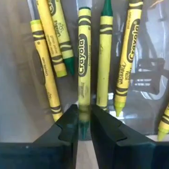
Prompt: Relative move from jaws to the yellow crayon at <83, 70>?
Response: 0.2 centimetres left, then 3.0 centimetres up, then 0.1 centimetres forward

